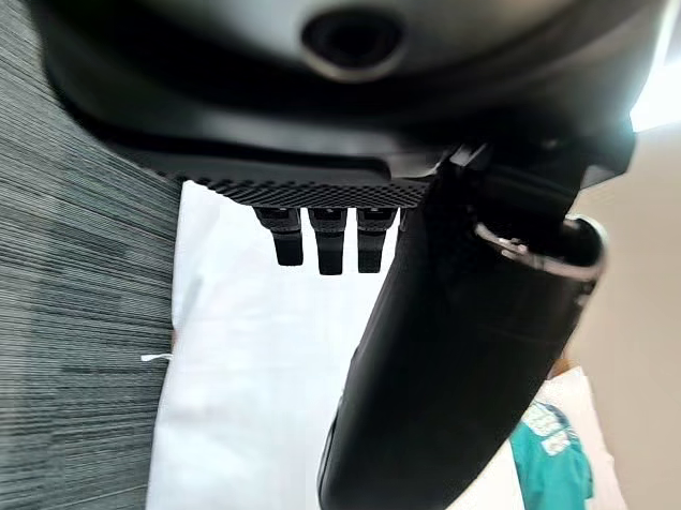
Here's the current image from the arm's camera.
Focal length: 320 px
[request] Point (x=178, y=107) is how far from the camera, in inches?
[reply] 2
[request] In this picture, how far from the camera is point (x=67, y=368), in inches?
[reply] 21
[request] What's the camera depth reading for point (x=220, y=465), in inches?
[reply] 11
